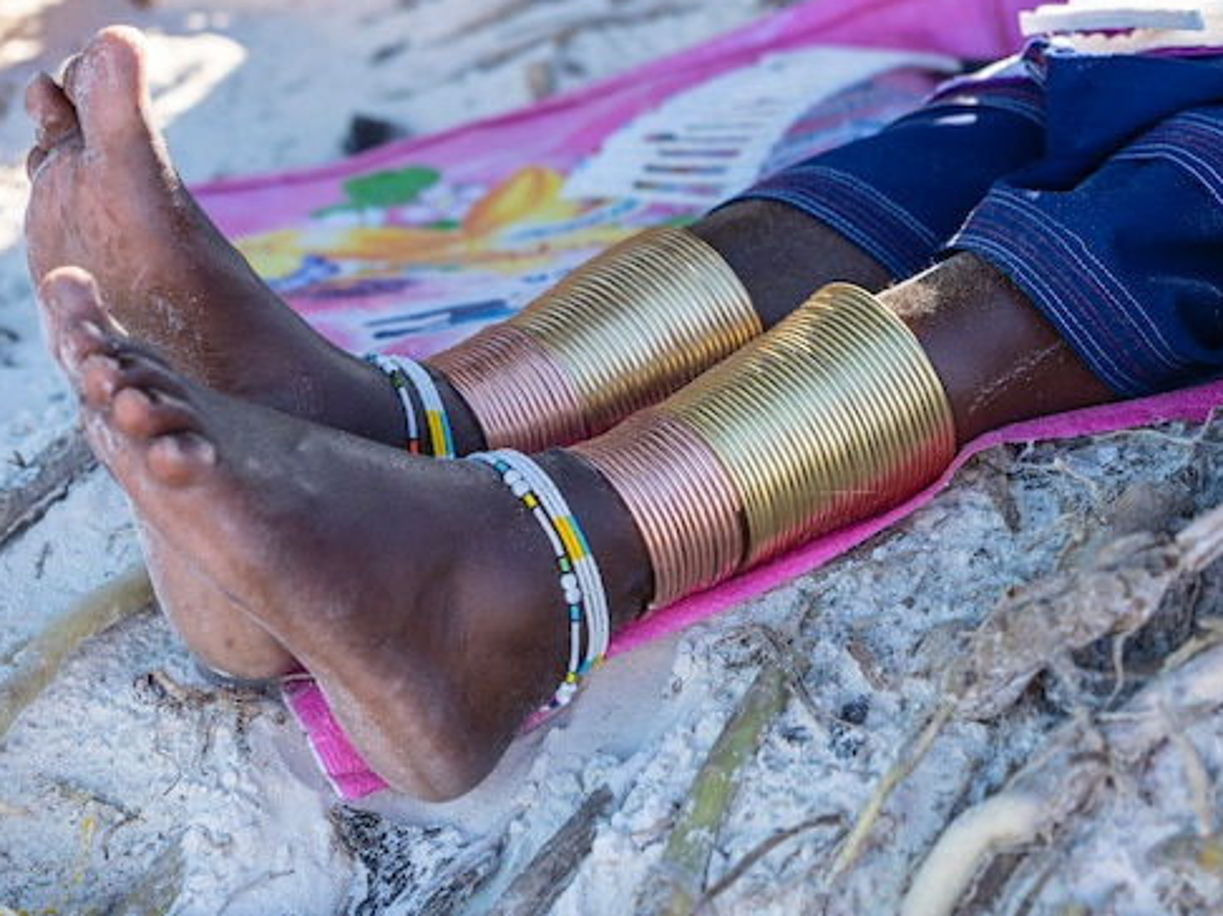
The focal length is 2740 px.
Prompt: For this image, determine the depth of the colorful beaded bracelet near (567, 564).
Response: 38.0 in

